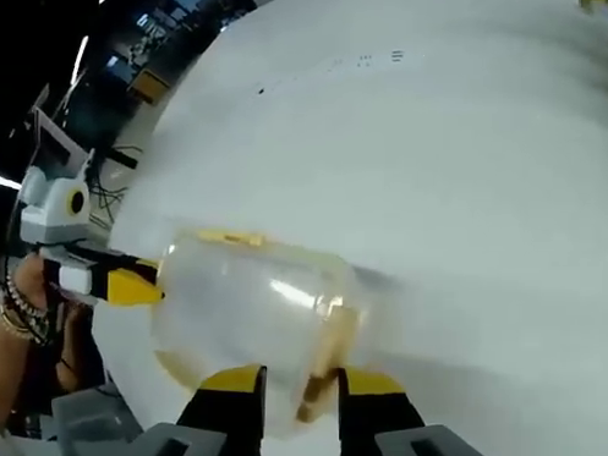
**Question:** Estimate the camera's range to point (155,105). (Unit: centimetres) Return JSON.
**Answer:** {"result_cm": 388.6}

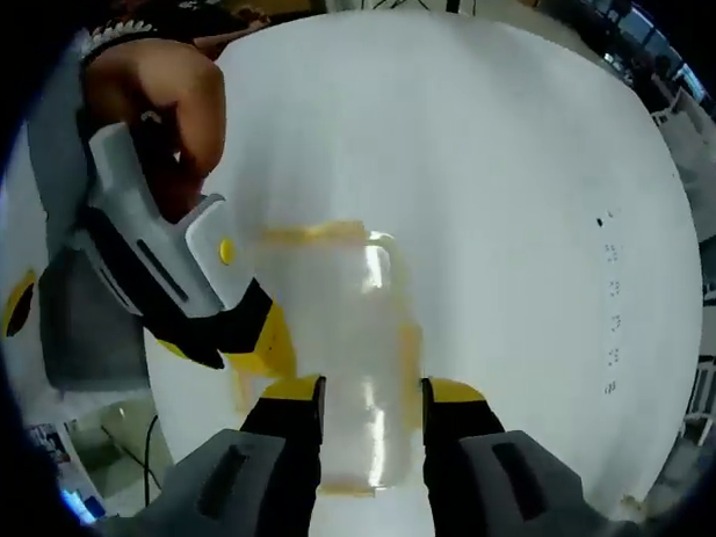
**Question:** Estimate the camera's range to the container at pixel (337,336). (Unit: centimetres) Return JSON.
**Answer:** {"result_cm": 20.4}

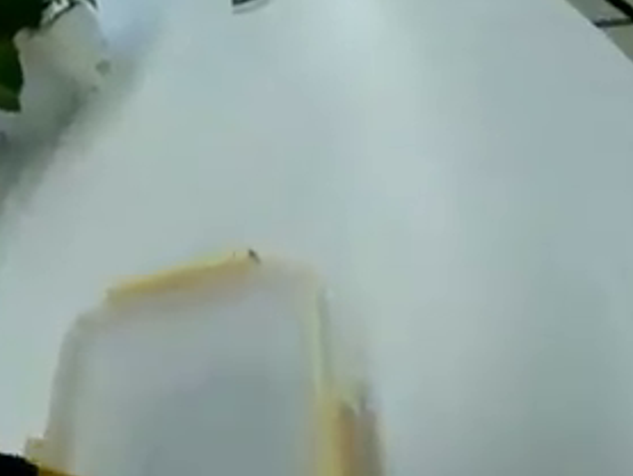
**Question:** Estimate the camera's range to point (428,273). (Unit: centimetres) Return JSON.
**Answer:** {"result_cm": 22.6}

